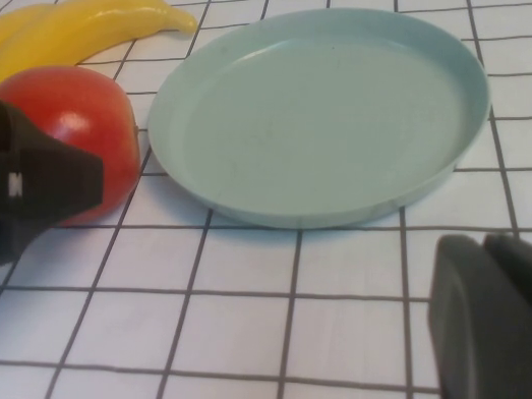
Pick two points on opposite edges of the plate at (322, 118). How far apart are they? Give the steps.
True size ≈ 18.8 cm
Edges: (150, 135), (490, 101)
Size in pixels = √((490 - 150)² + (135 - 101)²) = 342 px
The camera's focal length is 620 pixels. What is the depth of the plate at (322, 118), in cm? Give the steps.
Depth = focal length · true size / size in pixels = 620 · 18.8 / 342 = 34.1 cm
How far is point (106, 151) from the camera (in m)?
0.320
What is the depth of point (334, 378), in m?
0.246
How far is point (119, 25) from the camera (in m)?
0.451
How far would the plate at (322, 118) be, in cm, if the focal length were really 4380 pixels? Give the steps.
Depth = focal length · true size / size in pixels = 4380 · 18.8 / 342 = 240.8 cm
